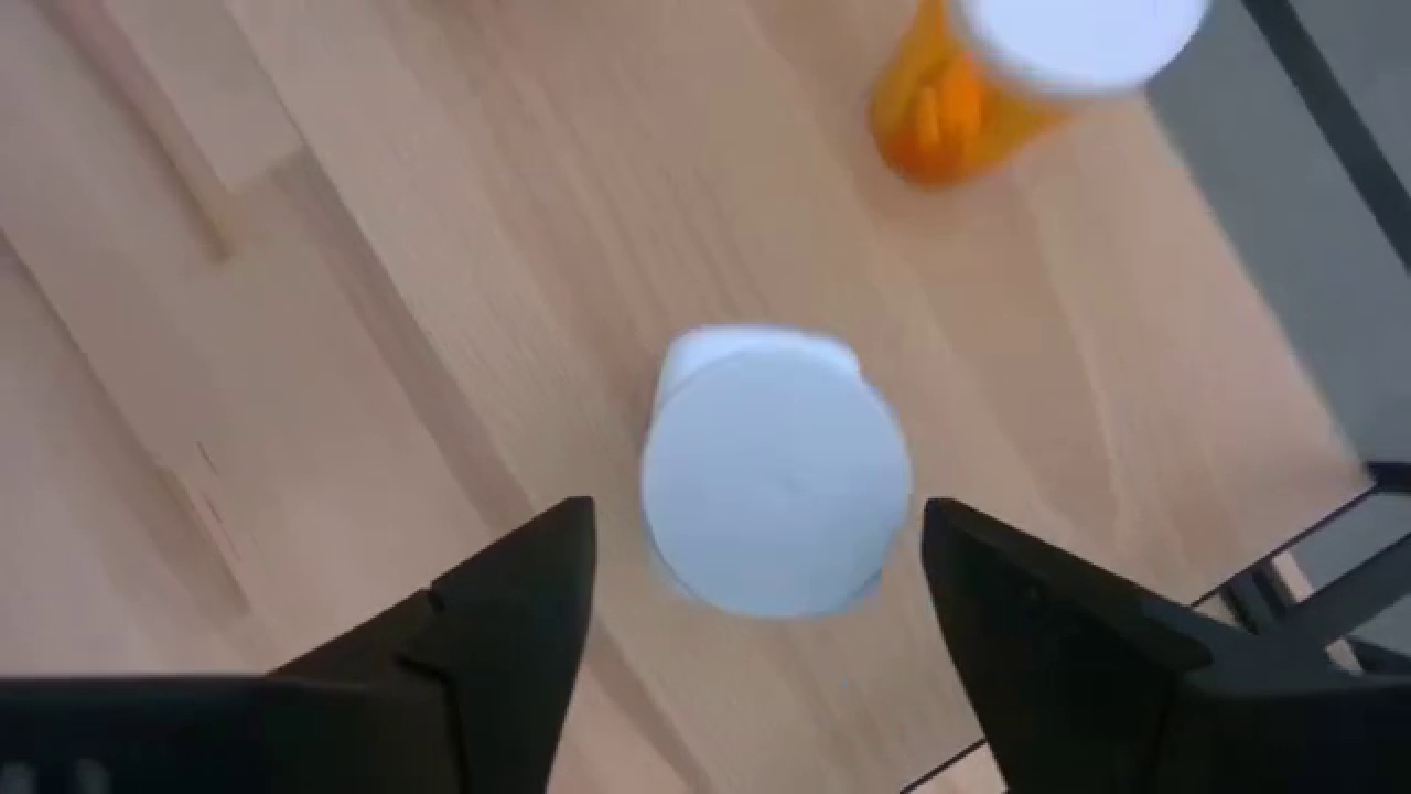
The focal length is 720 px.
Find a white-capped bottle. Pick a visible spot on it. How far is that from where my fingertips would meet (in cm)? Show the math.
Where the fingertips would meet: at (771, 526), depth ~ 10.9 cm
White-capped bottle: at (772, 468), depth ~ 9.9 cm
Forward = object depth - fingertip depth = 9.9 - 10.9 = -1.0 cm
Right of the fingertips ~ -0.1 cm
Down from the fingertips ~ -1.0 cm
Total distance = sqrt(forward**2 + right**2 + down**2) = sqrt((-1.0)**2 + (-0.1)**2 + (-1.0)**2) = 1.4 cm
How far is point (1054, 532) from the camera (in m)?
0.191
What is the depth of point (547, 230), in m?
0.184
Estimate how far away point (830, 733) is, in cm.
18.8
